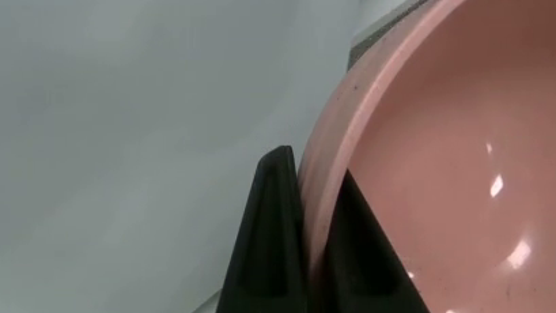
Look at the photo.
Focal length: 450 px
Depth to point (x=462, y=223), please. (in cm)
around 15.3 centimetres
Give me the depth of point (x=292, y=38). (in cm)
around 34.2 centimetres
Is the distance from the camera to point (x=371, y=85) greater than the distance to the bowl at pixel (x=517, y=199)? Yes or no?
no
I need to know: is point (x=356, y=218) over 20 centimetres from the camera? Yes or no?
no
